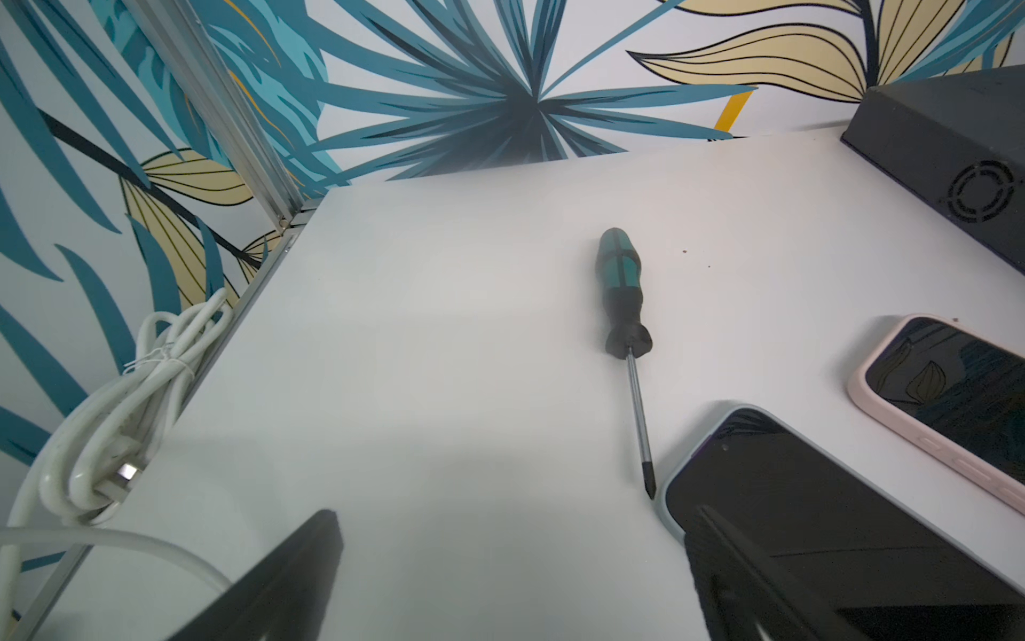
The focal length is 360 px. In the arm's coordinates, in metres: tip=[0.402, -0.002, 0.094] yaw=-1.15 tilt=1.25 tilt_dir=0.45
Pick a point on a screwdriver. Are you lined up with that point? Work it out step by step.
Screwdriver: at (622, 288)
Spot straight below the gripper: (530, 586)
Offset right in the picture ≈ 0.064 m
Offset up in the picture ≈ 0.136 m
Picture right, in the arm's axes = (cos(yaw), sin(yaw)) = (cos(-1.15), sin(-1.15)) = (0.408, -0.913)
Picture up, in the arm's axes = (-sin(yaw), cos(yaw)) = (0.913, 0.408)
Move = offset right × picture right + offset up × picture up = 0.064 × (0.408, -0.913) + 0.136 × (0.913, 0.408) = (0.150, -0.003) m
New position = tip + move = (0.402, -0.002) + (0.150, -0.003) = (0.552, -0.005) m
Distance to move = √(0.150² + (-0.003)²) = 0.150 m
Lined up (within 0.02 m)? 0.150 ≥ 0.02, so no
